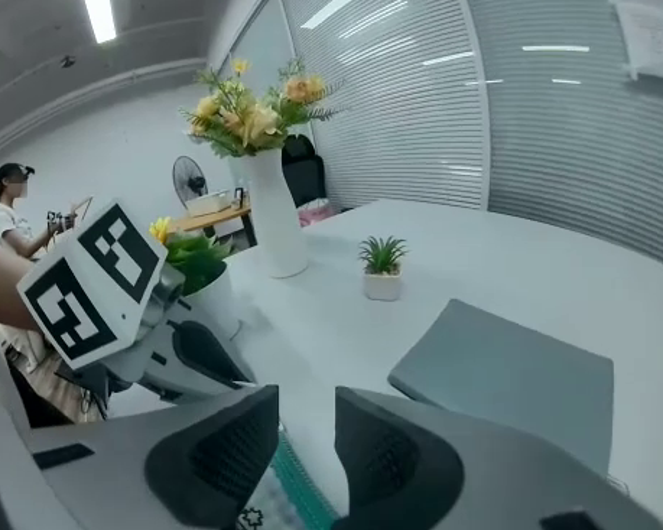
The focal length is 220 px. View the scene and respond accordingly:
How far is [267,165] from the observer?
33.4cm

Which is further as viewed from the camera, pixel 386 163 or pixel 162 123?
pixel 162 123

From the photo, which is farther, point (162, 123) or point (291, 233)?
point (162, 123)

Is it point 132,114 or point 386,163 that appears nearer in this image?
point 386,163

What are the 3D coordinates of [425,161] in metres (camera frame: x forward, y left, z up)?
(0.932, -0.436, 0.477)

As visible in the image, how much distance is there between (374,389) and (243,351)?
0.167m

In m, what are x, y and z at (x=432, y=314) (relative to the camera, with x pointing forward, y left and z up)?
(0.274, -0.134, -0.063)

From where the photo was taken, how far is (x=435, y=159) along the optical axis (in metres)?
0.895

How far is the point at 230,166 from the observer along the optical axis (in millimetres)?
2768

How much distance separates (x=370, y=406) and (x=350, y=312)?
0.224 metres

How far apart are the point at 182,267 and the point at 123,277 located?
12.9 centimetres

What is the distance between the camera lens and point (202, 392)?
0.130 meters

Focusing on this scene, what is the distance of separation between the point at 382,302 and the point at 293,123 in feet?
1.012

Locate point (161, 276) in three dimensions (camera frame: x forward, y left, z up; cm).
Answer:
(12.4, 11.7, -0.7)

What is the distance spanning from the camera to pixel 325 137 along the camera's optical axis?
1.311 metres

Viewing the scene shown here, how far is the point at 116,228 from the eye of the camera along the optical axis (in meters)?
0.091

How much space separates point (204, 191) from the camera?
240.8 centimetres

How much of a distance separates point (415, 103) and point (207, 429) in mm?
1178

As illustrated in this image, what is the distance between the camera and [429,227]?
22.24 inches

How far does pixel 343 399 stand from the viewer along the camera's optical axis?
0.298ft

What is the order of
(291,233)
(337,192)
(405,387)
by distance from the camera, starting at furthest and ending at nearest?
1. (337,192)
2. (291,233)
3. (405,387)

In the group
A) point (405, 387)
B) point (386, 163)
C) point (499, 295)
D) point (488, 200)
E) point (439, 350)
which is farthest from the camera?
point (386, 163)

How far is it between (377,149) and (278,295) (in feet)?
3.414
